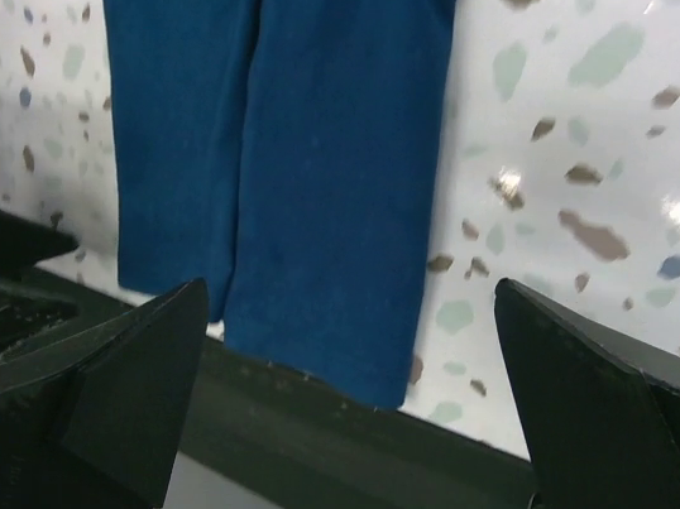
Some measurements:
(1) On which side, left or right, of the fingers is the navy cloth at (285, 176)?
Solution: left
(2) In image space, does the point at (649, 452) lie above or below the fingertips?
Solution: below
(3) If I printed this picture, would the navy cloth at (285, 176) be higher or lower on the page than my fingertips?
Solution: higher
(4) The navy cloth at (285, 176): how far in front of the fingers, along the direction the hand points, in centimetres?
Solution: 10.3
